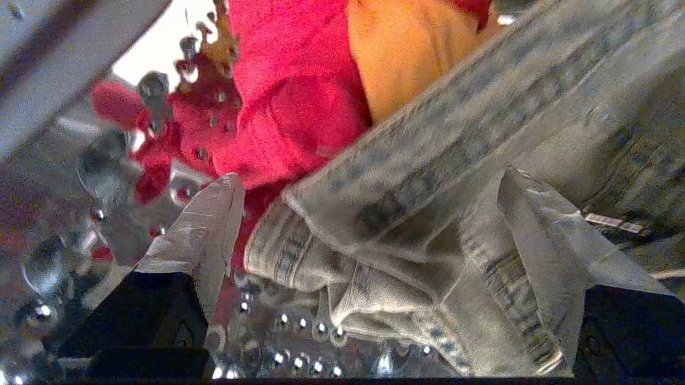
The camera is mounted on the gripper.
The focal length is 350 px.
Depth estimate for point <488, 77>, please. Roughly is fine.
10 cm
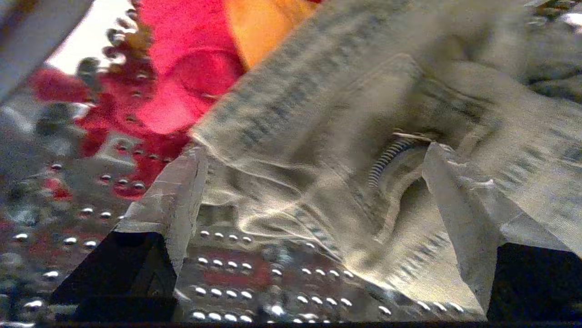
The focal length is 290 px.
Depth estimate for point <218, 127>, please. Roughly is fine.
15 cm
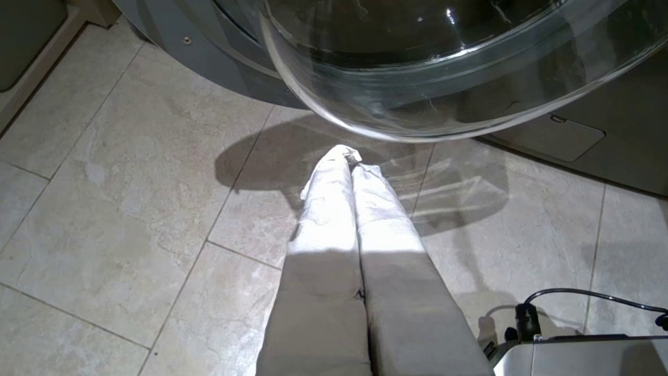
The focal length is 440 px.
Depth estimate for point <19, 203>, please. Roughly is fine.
79 cm
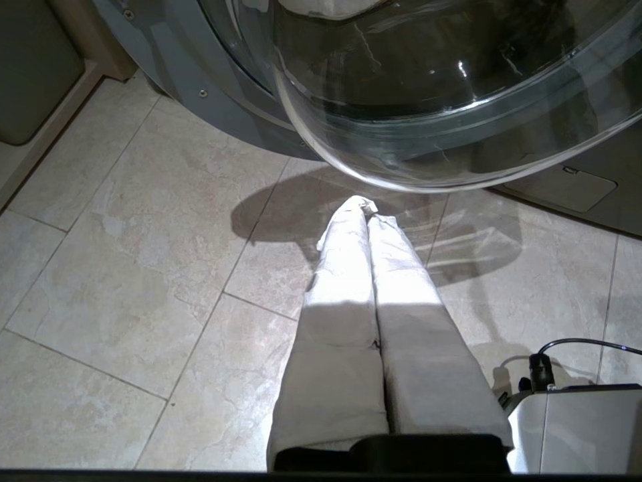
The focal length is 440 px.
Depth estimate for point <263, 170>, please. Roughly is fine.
91 cm
